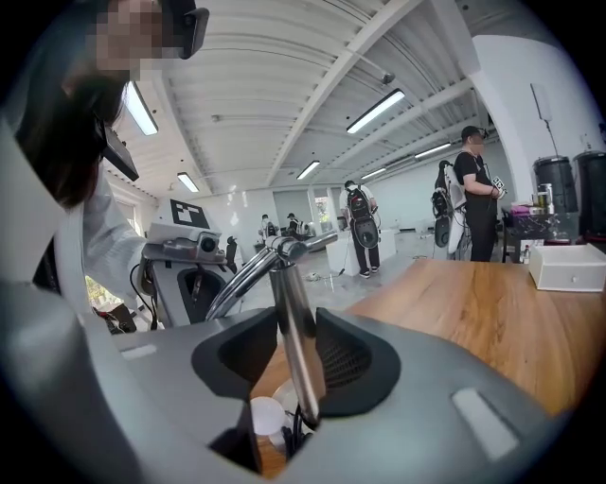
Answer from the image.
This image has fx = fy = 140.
Operator: Check which of the spot at pixel (x=256, y=304) and the thicker chrome post is farther from the camera. Answer in a sentence. If it isn't there, say 'NOT_FOUND'.
Robot: Measured from the camera, the farther of the spot at pixel (x=256, y=304) and the thicker chrome post is the spot at pixel (x=256, y=304).
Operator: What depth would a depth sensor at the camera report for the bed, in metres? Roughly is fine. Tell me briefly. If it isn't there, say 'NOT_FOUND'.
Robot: NOT_FOUND
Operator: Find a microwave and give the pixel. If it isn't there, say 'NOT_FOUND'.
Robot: NOT_FOUND
Operator: What's the distance from my viewpoint to the spot at pixel (x=242, y=127), in metres? Roughly is fine. Answer in a sentence.
Robot: Looking through the camera, the spot at pixel (x=242, y=127) is about 2.1 metres away.
